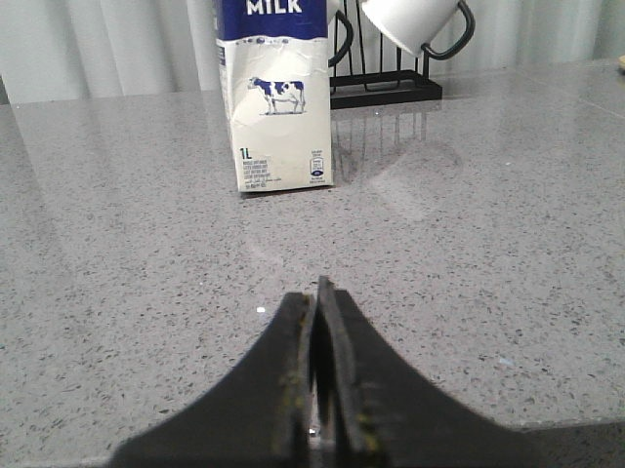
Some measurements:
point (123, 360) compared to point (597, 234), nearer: Point (123, 360).
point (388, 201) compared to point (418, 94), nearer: Point (388, 201).
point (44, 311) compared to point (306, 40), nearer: Point (44, 311).
